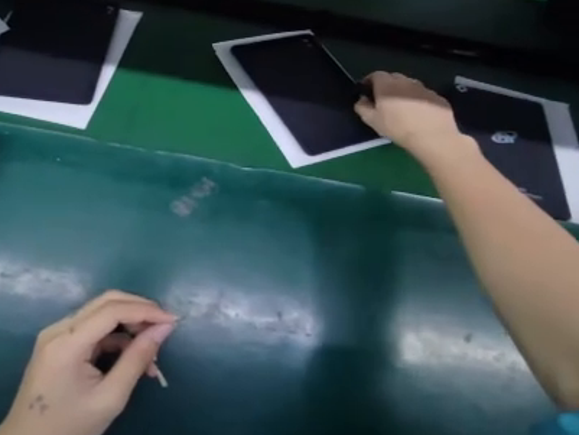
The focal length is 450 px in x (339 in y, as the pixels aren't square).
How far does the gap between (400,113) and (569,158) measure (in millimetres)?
269

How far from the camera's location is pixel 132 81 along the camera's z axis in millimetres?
457

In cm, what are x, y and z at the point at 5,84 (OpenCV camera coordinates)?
(-29.7, -17.5, 40.6)

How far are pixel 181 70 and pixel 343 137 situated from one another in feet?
0.694

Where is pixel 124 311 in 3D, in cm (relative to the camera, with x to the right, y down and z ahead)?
(-11.4, 8.5, 33.5)

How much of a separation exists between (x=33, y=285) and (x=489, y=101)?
59.8 centimetres

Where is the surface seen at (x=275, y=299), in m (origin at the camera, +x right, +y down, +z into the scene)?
(-0.015, 0.090, 0.451)

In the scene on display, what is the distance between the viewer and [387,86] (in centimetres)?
48.8

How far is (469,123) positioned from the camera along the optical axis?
0.600 meters

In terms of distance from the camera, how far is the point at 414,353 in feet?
1.586

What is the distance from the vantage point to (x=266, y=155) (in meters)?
0.484

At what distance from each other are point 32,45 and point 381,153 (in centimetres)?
43.3

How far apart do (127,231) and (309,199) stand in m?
0.189

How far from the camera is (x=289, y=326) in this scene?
0.447 metres

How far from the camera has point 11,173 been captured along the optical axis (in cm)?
38.5

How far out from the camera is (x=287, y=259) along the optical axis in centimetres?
46.1

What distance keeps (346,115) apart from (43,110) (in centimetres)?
34.0

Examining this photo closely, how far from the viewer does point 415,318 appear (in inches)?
19.50
